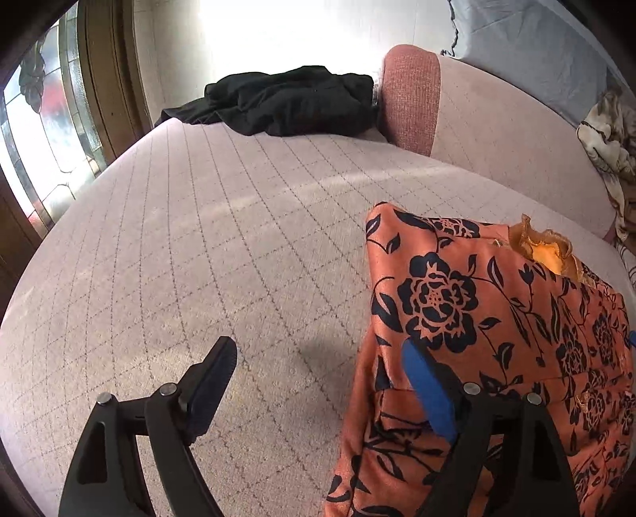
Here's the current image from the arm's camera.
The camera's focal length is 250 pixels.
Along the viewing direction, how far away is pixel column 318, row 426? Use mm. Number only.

115

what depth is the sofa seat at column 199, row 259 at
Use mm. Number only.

181

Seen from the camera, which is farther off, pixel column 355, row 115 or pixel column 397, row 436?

pixel column 355, row 115

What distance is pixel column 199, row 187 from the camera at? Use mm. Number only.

244

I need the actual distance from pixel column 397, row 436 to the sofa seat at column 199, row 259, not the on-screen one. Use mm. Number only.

186

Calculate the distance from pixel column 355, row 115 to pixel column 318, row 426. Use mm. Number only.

373

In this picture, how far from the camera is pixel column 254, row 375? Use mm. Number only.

131

